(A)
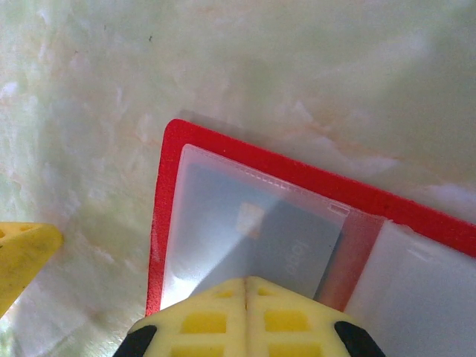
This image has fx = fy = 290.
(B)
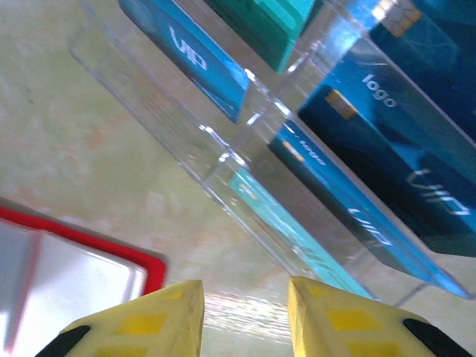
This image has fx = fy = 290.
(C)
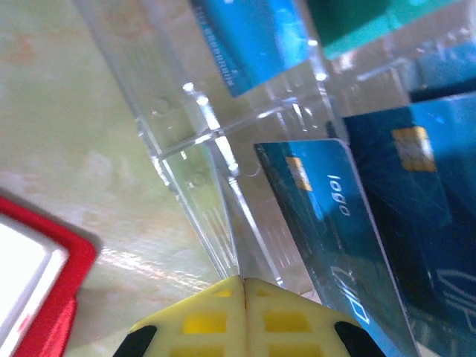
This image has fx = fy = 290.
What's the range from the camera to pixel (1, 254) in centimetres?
Roughly 13.0 centimeters from the viewpoint.
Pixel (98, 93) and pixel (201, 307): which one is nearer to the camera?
Pixel (201, 307) is in front.
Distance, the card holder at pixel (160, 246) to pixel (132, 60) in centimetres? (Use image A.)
Approximately 7.6 centimeters.
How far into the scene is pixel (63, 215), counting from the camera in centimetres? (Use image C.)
It's 13.6 centimeters away.
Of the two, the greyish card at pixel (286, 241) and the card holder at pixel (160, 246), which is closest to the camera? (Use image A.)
the greyish card
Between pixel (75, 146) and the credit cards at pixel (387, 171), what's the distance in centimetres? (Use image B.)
My estimate is 18.0 centimeters.
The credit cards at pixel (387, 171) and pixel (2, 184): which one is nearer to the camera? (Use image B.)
The credit cards at pixel (387, 171) is nearer the lens.
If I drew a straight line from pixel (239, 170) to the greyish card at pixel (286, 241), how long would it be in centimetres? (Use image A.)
About 2.6 centimeters apart.
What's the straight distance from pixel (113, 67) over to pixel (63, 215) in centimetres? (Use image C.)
My estimate is 7.3 centimeters.
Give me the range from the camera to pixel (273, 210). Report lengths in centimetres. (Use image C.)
Somewhere near 14.3 centimeters.
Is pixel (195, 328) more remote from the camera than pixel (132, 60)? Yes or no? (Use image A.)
No
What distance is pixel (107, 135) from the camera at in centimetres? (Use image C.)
Pixel (107, 135) sits about 13.0 centimeters away.
